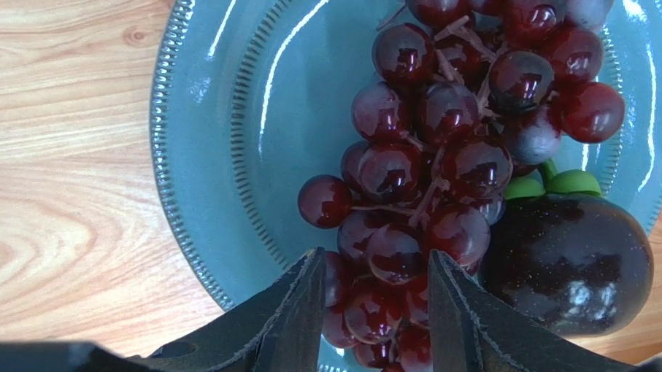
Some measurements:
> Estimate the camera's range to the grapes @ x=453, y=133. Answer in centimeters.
Close to 15.2 centimeters.
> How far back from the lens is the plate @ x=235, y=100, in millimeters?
176 millimeters.
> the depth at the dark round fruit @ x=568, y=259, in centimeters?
Its depth is about 16.3 centimeters.
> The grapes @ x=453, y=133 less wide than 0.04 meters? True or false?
true
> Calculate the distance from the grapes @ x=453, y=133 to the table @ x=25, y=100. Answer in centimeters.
That's roughly 15.7 centimeters.
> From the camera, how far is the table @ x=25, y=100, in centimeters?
17.4 centimeters, roughly.
